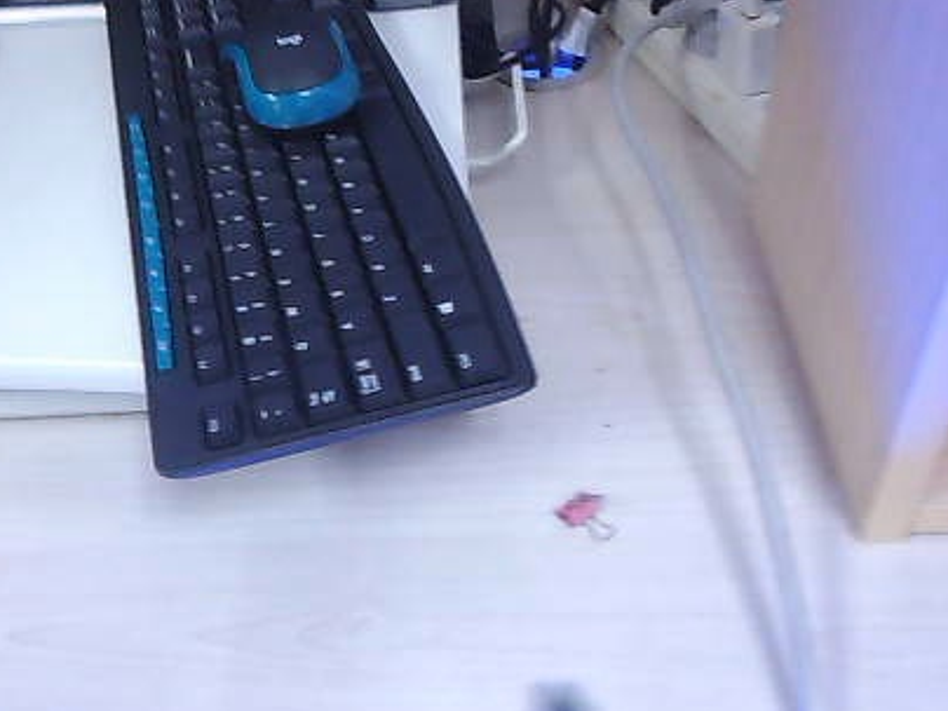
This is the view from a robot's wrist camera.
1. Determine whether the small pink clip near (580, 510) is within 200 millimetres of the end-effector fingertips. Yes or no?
no
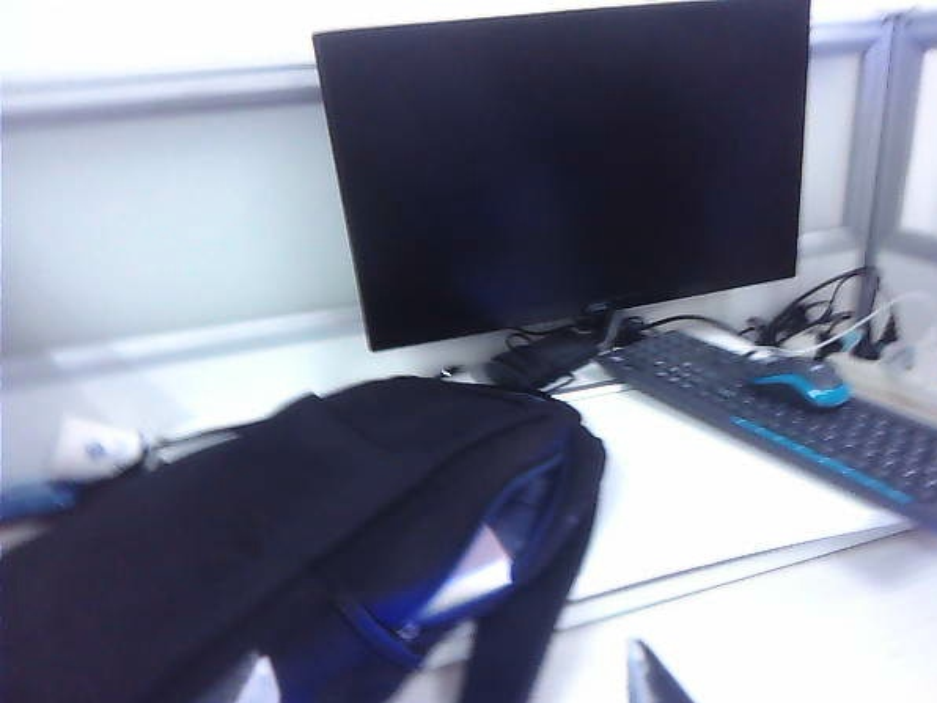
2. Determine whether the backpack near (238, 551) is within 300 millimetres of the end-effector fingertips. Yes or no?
no
